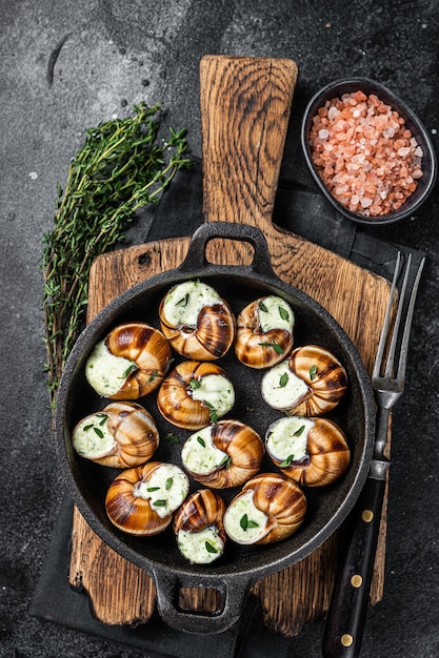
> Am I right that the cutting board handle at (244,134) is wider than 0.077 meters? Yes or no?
no
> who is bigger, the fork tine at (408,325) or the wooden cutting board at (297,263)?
the wooden cutting board
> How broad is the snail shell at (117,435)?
0.039 meters
